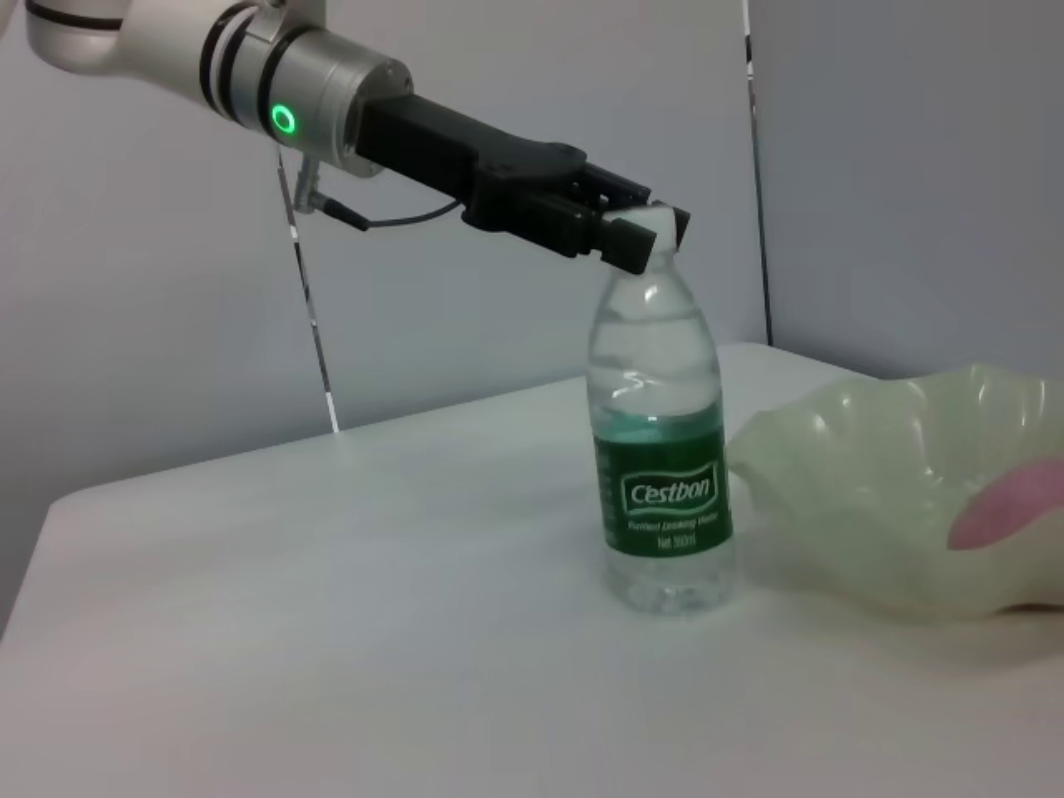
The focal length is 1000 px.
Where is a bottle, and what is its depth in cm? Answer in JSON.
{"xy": [652, 369], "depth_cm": 42.3}
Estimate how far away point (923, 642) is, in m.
0.409
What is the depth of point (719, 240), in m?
0.906
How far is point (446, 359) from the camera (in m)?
0.863
